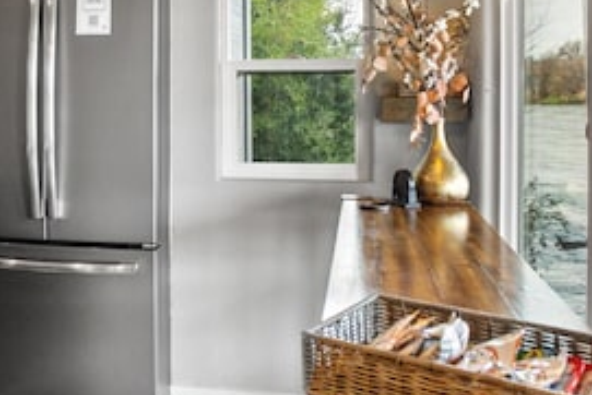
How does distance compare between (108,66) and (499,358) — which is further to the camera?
(108,66)

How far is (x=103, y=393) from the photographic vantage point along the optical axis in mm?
2844

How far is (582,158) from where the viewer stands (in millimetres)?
1685

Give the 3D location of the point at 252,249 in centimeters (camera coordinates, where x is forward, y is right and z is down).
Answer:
(306, -20, 21)

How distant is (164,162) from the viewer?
2941 millimetres

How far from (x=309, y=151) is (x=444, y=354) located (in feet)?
7.15

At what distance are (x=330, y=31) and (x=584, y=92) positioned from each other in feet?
4.92

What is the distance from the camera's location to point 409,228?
2130 millimetres

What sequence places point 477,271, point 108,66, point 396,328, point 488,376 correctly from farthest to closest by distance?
1. point 108,66
2. point 477,271
3. point 396,328
4. point 488,376

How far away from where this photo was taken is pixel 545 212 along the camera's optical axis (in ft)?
7.05

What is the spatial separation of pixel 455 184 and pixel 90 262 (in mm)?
1423

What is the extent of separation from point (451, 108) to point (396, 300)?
1.81 metres

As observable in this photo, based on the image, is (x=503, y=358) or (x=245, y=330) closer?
(x=503, y=358)

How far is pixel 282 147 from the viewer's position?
3.05 metres

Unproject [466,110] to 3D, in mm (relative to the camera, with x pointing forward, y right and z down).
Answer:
(2806, 645, -350)

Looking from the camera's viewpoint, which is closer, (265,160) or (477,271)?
(477,271)

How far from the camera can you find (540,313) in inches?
52.1

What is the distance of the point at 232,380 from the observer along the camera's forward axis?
123 inches

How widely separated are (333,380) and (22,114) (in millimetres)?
2194

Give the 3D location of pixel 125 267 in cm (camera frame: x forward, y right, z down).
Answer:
(277, -68, 27)

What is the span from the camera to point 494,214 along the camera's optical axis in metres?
2.59

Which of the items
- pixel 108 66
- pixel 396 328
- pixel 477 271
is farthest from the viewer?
pixel 108 66

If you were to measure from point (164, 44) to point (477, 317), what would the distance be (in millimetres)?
2158
